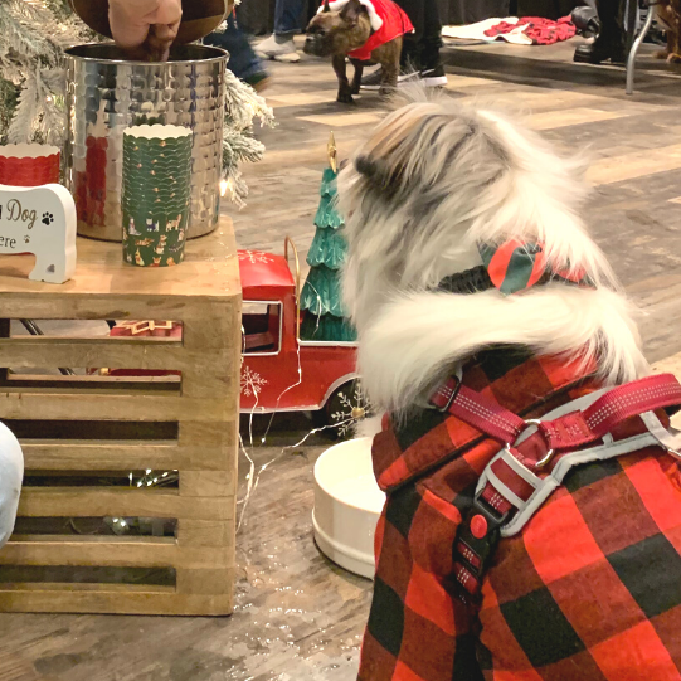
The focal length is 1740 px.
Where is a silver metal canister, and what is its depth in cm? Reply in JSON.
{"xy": [131, 105], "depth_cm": 197.4}
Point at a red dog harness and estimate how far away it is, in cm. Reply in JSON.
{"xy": [545, 457], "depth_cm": 155.6}
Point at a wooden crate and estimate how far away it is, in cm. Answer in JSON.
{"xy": [98, 423], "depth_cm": 201.1}
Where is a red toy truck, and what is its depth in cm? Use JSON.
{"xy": [275, 346], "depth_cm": 235.5}
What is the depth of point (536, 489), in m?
1.547
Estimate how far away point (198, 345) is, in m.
1.871
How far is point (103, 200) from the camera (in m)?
2.021
